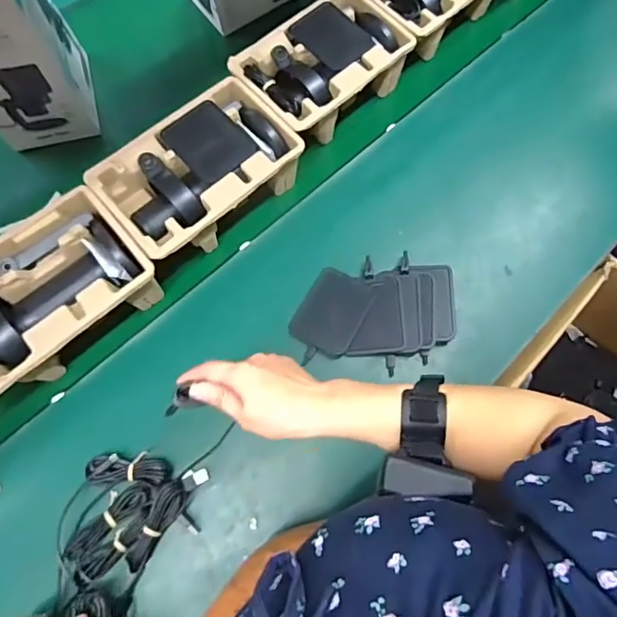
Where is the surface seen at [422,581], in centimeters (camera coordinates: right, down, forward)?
(5.3, 12.0, 25.3)

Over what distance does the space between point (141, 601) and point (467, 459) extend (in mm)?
390

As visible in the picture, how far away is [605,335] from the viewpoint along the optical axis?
37.85 inches

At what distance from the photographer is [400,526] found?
0.928 feet

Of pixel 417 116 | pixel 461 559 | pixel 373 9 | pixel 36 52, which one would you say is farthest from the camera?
pixel 417 116

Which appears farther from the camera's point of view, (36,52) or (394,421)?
(36,52)

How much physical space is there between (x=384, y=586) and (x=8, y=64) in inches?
25.38

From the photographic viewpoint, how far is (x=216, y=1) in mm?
719

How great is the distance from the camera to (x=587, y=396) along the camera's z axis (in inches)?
31.91

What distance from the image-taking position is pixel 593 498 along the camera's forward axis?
24.7 centimetres

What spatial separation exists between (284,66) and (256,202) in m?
0.190

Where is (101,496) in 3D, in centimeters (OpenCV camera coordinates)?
(-21.9, 19.5, 62.7)

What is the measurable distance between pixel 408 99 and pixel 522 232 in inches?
10.59

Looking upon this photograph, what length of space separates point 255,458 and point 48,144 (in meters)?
0.506

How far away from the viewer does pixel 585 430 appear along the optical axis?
308 millimetres

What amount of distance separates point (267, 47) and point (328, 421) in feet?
1.634

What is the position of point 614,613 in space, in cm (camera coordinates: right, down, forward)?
(11.0, 10.6, 19.4)

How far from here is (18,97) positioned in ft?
2.093

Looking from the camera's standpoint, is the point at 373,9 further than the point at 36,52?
Yes

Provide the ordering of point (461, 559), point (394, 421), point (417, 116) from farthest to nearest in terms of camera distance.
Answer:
point (417, 116) → point (394, 421) → point (461, 559)

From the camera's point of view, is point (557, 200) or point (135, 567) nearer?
point (135, 567)

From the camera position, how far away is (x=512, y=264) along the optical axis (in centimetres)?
67.8

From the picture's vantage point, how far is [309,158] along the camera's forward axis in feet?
2.427
